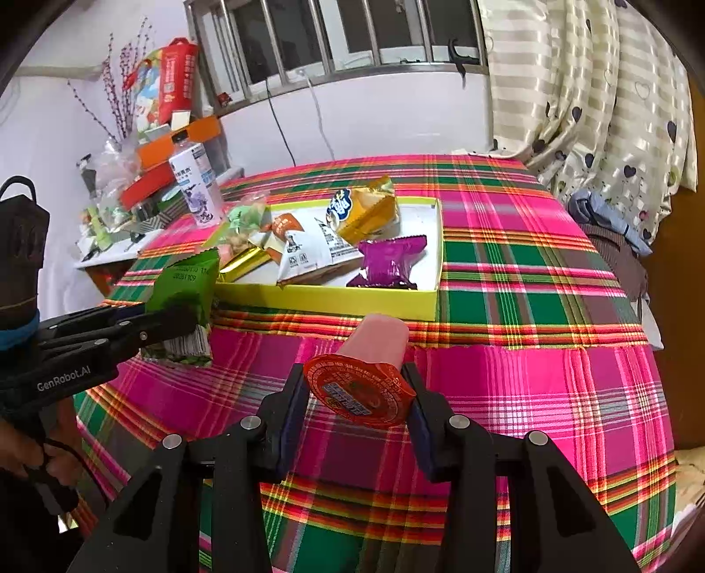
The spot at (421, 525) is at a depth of 10.7 cm.
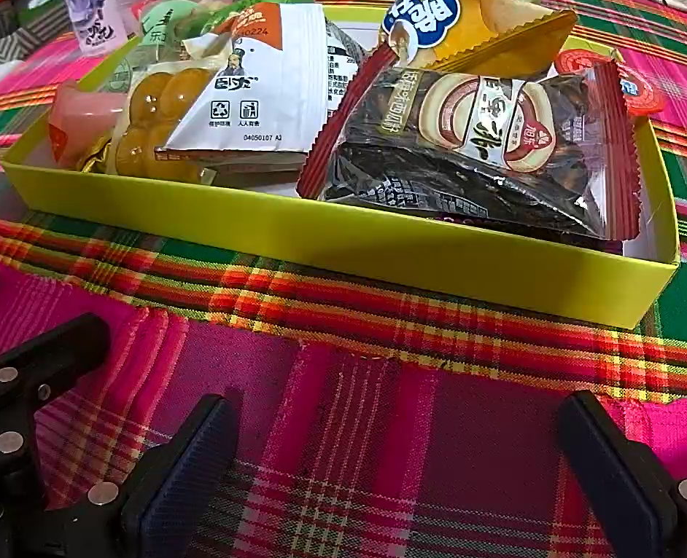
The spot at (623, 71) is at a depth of 14.2 cm.
